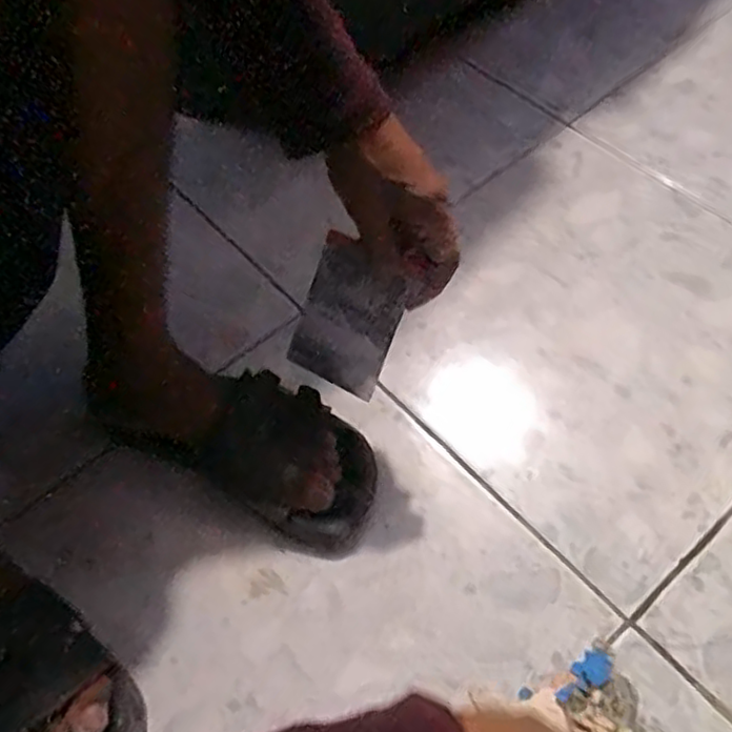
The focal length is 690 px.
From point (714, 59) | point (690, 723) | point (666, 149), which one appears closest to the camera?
point (690, 723)

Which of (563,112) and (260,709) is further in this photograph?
(563,112)

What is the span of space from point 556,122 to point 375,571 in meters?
0.571

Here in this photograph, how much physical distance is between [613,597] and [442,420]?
20.3 centimetres

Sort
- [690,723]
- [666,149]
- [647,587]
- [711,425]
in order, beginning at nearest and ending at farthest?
1. [690,723]
2. [647,587]
3. [711,425]
4. [666,149]

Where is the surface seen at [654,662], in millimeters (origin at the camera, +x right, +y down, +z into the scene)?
(212, 217, 505)

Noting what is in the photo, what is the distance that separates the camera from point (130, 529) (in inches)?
21.98

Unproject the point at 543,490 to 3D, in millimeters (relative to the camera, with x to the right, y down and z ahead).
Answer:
(150, 106, 584)

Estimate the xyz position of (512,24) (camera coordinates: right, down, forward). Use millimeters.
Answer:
(188, -438, 884)

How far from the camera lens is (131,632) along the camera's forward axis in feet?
1.718

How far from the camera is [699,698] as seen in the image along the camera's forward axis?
0.490 metres

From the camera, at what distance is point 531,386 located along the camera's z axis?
640 millimetres

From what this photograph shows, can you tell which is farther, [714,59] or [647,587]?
[714,59]

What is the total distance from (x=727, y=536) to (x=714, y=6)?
75.9cm

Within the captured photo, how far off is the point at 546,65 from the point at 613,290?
1.152ft

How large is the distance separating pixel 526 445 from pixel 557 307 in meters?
0.157

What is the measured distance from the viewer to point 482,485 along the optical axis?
1.937ft

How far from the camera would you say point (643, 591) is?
1.740ft

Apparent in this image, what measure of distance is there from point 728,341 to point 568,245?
0.590 feet

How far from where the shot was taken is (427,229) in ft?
1.445

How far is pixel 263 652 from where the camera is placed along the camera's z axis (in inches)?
20.65

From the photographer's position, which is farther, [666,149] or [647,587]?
[666,149]

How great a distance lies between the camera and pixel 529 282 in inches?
27.58
